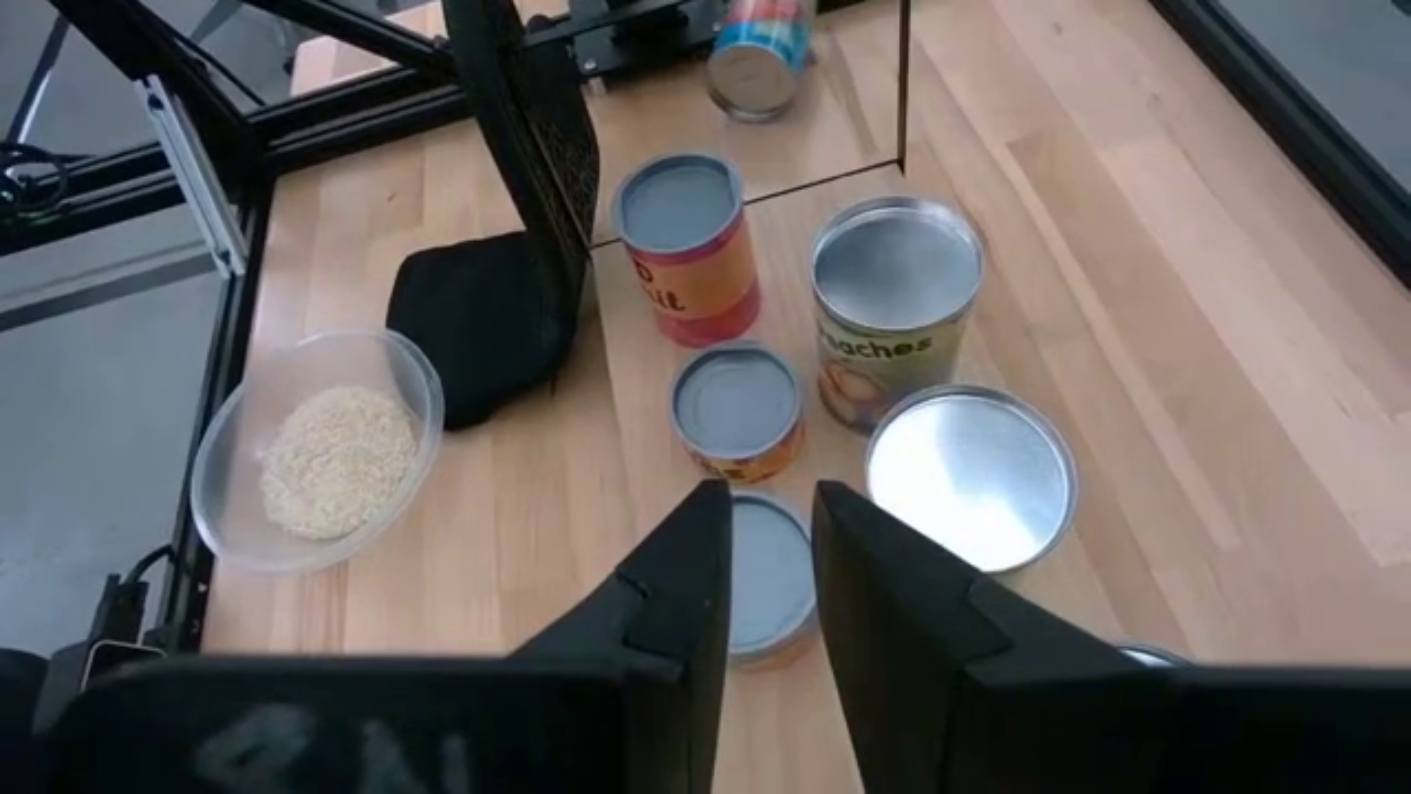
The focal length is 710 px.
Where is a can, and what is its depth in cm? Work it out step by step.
Position in the image: (898, 252)
Endpoints: (816, 316), (970, 307)
Span in pixels = sqrt((970 - 816)^2 + (316 - 307)^2) = 154 px
Real span: about 5.9 cm
Distance = focal length * real span / span in pixels = 710 * 5.9 / 154 = 27.2 cm
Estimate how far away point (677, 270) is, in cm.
34.2
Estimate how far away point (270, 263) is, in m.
0.57
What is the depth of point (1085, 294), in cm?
42.3
